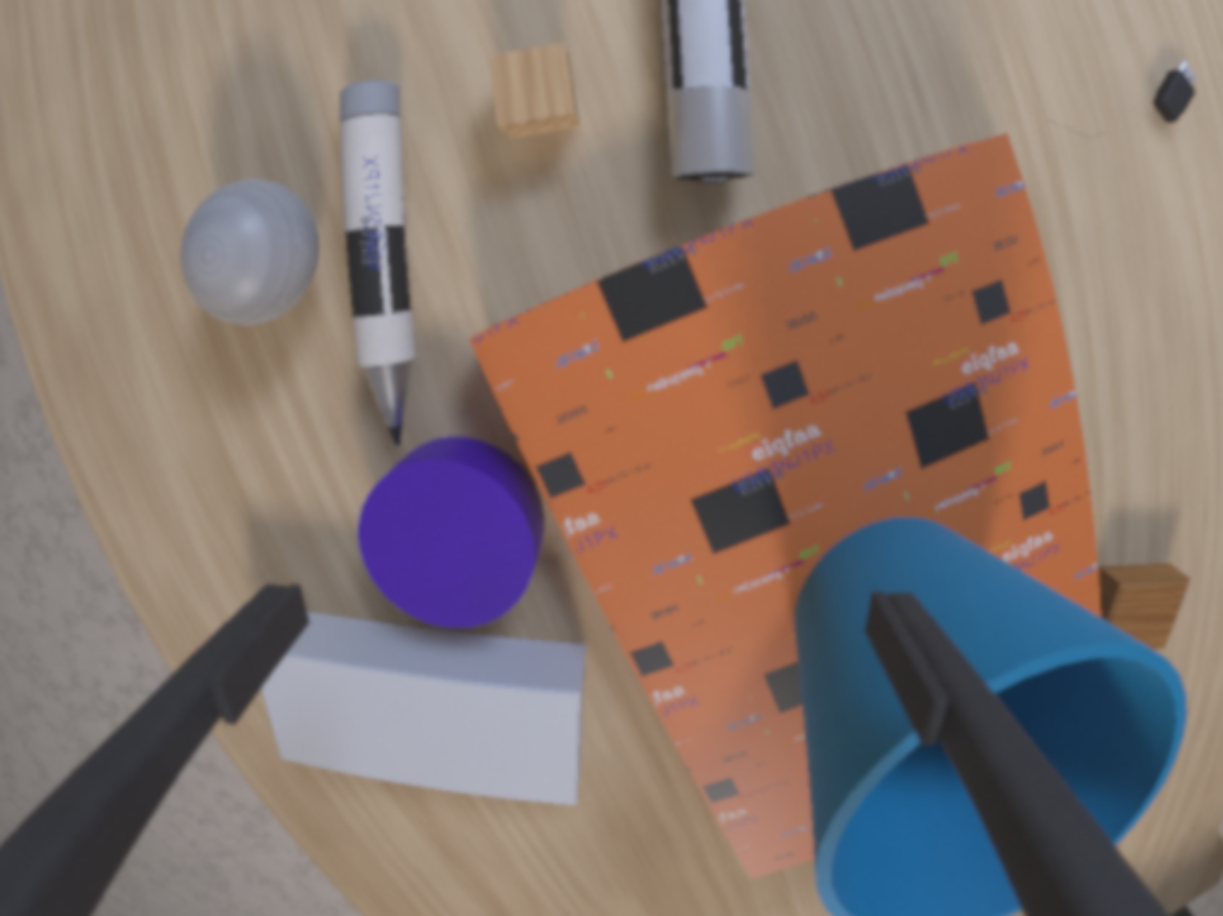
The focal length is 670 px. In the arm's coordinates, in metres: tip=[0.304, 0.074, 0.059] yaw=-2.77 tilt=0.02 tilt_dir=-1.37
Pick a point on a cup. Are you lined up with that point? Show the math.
Cup: pixel (922, 806)
Where the gripper would land: (600, 470)
Error right in the image ≈ 0.082 m
Error up in the image ≈ -0.076 m
Image right, in the arm's axes = (cos(yaw), sin(yaw)) = (cos(-2.77), sin(-2.77)) = (-0.932, -0.363)
Image up, in the arm's axes = (-sin(yaw), cos(yaw)) = (0.363, -0.932)
Move = error right × image right + error up × image up = 0.082 × (-0.932, -0.363) + (-0.076) × (0.363, -0.932) = (-0.104, 0.041) m
New position = tip + move = (0.304, 0.074) + (-0.104, 0.041) = (0.200, 0.115) m
Distance to move = √((-0.104)² + 0.041²) = 0.112 m
Lined up (within 0.02 m)? 0.112 ≥ 0.02, so no
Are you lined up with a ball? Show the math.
Ball: pixel (250, 252)
Where the gripper would land: (600, 470)
Error right in the image ≈ -0.084 m
Error up in the image ≈ 0.060 m
Image right, in the arm's axes = (cos(yaw), sin(yaw)) = (cos(-2.77), sin(-2.77)) = (-0.932, -0.363)
Image up, in the arm's axes = (-sin(yaw), cos(yaw)) = (0.363, -0.932)
Move = error right × image right + error up × image up = -0.084 × (-0.932, -0.363) + 0.060 × (0.363, -0.932) = (0.100, -0.025) m
New position = tip + move = (0.304, 0.074) + (0.100, -0.025) = (0.404, 0.049) m
Distance to move = √(0.100² + (-0.025)²) = 0.103 m
Lined up (within 0.02 m)? 0.103 ≥ 0.02, so no
